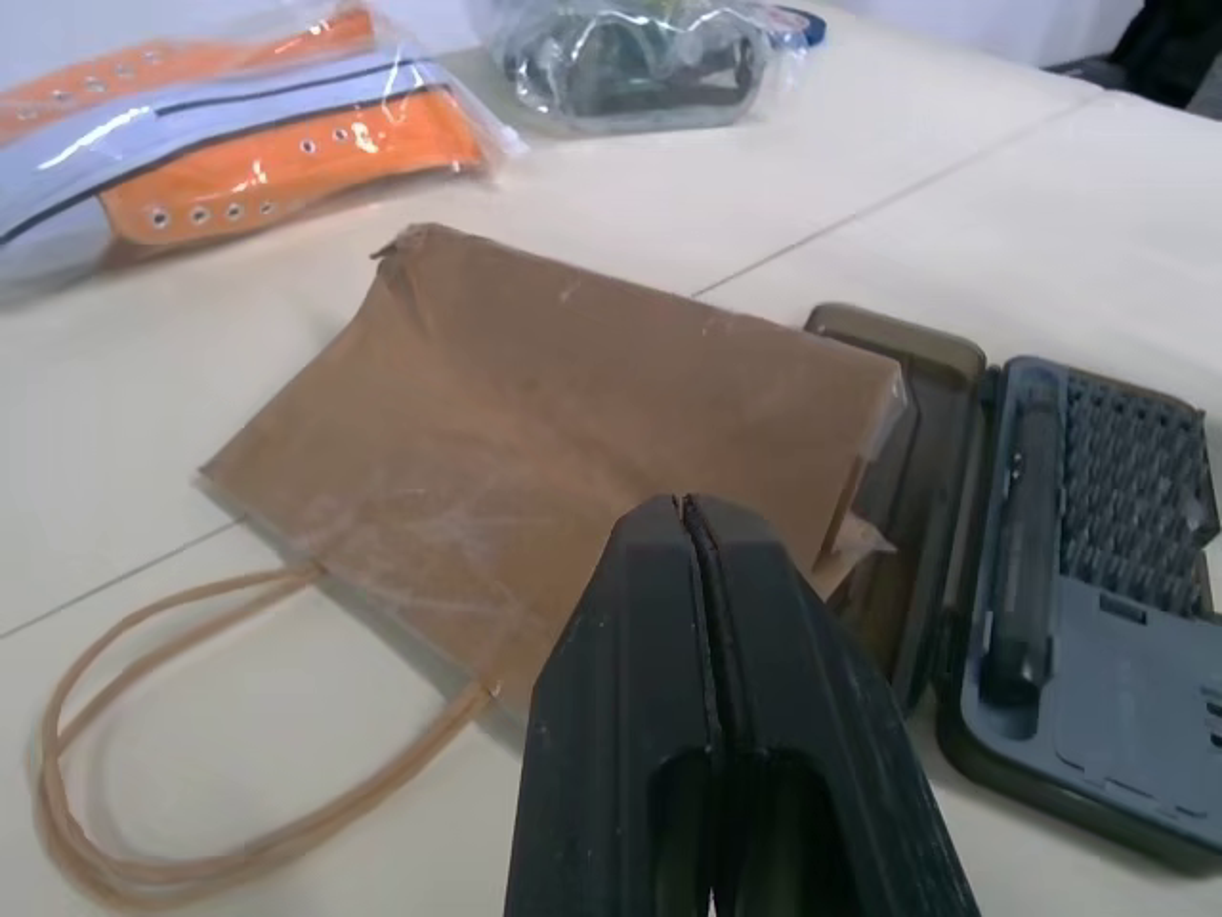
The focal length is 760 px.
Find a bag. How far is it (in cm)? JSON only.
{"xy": [573, 440], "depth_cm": 23.1}
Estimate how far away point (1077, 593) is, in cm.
22.6
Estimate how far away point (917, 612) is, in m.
0.227
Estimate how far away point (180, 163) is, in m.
0.317
